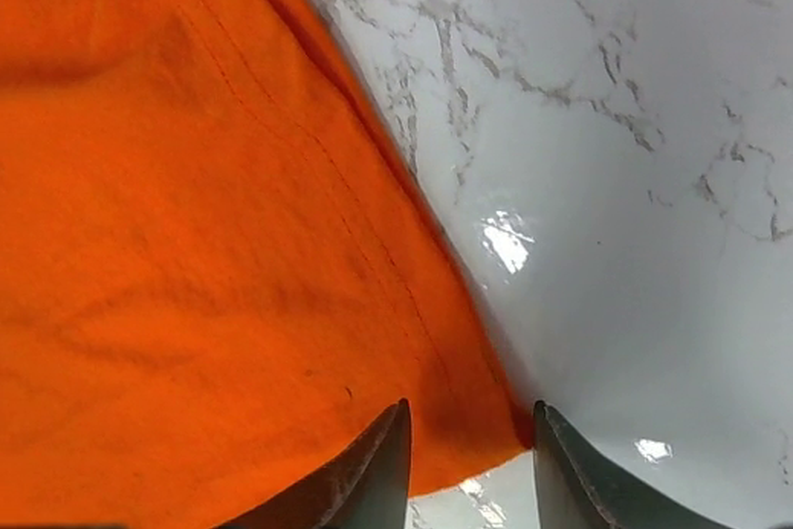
1. State whether the orange cloth at pixel (191, 272) appears left or right of the gripper. Reply in plain English.
Pretty sure it's left.
2. If the end effector travels 0.8 inches straight along where it's pointed, does it stop short of the orange cloth at pixel (191, 272)?
Yes
